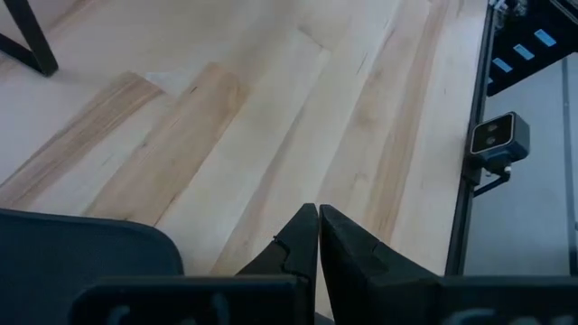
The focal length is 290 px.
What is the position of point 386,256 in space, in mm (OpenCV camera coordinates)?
(21, 21, 66)

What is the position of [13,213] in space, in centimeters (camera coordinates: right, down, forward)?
(-14.3, 2.5, 14.9)

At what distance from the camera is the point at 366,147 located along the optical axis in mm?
282

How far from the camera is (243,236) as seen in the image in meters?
0.212

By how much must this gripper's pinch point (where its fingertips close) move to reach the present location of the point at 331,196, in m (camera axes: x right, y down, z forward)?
(0.024, 0.007, 0.141)

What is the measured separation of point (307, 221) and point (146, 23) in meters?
0.235

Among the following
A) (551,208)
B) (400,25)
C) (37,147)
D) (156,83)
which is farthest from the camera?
(551,208)

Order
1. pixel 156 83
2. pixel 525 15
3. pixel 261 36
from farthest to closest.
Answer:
1. pixel 525 15
2. pixel 261 36
3. pixel 156 83

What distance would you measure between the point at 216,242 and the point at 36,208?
0.107 metres

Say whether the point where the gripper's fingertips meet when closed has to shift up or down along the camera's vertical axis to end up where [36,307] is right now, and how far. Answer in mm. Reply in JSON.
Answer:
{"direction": "down", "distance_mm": 50}

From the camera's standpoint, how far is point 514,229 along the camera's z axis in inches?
65.61

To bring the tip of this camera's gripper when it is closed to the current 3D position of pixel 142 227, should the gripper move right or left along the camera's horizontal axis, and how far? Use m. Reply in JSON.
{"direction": "left", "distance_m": 0.095}

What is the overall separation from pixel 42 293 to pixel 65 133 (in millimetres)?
99

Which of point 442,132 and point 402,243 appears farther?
point 442,132

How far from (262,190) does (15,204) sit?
0.150m

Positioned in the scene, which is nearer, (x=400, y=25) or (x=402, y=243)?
(x=402, y=243)

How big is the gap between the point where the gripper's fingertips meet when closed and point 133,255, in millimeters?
114

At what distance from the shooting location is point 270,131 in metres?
0.249

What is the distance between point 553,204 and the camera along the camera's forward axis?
1.913 metres

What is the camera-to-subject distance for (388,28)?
0.363 metres

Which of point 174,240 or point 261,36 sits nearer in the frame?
point 174,240

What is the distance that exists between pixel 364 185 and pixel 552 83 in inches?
126.43

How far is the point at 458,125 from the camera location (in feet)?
1.137

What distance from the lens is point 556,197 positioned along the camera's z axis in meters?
1.962

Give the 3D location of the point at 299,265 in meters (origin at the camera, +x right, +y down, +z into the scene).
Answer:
(0.002, 0.021, 0.062)

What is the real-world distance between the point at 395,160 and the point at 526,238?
1926mm

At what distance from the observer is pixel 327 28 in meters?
0.319
